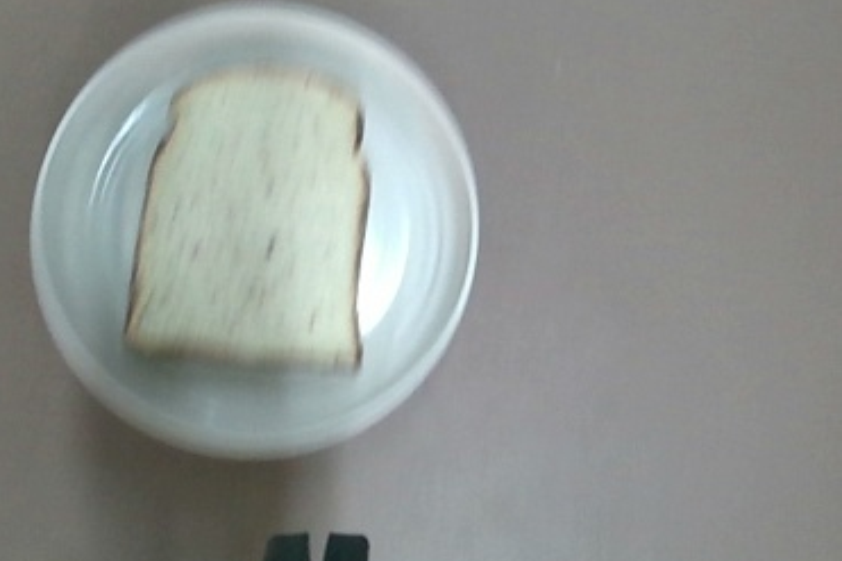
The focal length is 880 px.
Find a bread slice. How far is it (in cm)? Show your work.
Location: (250, 235)
Edges: (241, 362), (257, 67)
Apparent span = √((257 − 241)² + (362 − 67)²) = 295 px
Real span ≈ 13.7 cm
Depth = focal length × real span / apparent span = 880 × 13.7 / 295 = 40.9 cm
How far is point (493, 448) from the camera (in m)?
0.42
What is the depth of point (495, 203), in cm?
42.7
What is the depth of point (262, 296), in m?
0.41
